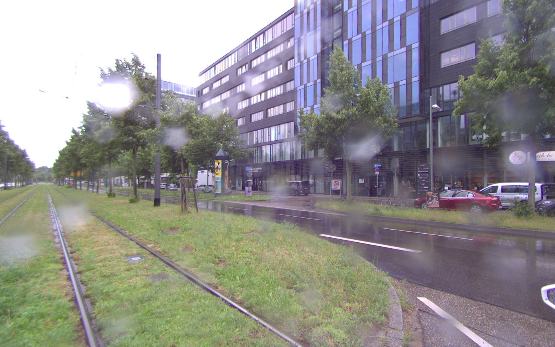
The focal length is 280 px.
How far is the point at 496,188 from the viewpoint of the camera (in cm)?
1973

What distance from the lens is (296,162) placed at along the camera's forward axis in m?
43.7

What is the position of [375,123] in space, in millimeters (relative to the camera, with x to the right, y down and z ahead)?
(6037, -3184, 17915)

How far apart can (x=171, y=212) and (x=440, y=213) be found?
12.7 meters

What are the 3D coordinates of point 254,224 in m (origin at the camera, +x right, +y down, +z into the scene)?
(-0.78, 1.47, 8.93)

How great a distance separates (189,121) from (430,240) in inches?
568

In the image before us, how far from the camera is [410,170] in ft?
98.8

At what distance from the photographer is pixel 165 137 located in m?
12.8

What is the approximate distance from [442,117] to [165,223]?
29323 mm

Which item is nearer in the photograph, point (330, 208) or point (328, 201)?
point (330, 208)

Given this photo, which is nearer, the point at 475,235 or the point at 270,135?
the point at 475,235

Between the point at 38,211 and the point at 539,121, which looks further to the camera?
the point at 38,211

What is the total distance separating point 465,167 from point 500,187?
720 centimetres

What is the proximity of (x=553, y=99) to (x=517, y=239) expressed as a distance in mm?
5770

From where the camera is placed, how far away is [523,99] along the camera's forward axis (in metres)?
11.9

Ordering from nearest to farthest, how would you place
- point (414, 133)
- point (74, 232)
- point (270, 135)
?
1. point (74, 232)
2. point (414, 133)
3. point (270, 135)

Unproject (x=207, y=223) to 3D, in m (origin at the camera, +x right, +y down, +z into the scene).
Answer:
(-2.51, 1.59, 9.84)

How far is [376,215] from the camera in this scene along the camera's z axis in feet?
46.7

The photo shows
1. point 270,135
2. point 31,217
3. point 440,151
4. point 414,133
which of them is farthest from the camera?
point 270,135

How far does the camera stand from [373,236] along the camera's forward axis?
29513 mm

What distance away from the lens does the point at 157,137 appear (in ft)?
41.9

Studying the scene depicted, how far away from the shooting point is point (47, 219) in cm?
1148

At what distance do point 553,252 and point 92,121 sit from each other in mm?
32715
